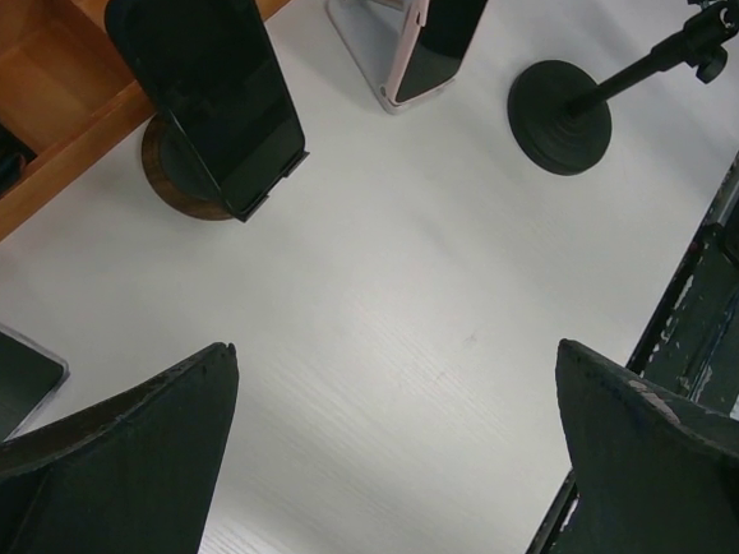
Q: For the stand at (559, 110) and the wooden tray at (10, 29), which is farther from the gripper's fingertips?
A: The stand
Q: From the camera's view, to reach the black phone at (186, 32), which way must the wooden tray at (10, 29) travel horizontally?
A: Right
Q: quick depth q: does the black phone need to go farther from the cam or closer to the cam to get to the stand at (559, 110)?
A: Farther
